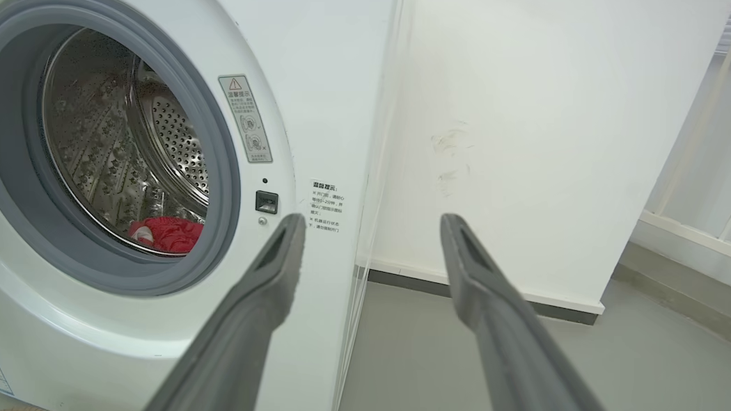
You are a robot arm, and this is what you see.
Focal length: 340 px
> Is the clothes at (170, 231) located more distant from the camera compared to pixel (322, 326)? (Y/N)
Y
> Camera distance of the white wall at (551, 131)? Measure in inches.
The white wall at (551, 131) sits about 32 inches away.
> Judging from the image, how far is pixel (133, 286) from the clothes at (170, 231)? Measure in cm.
roughly 22 centimetres
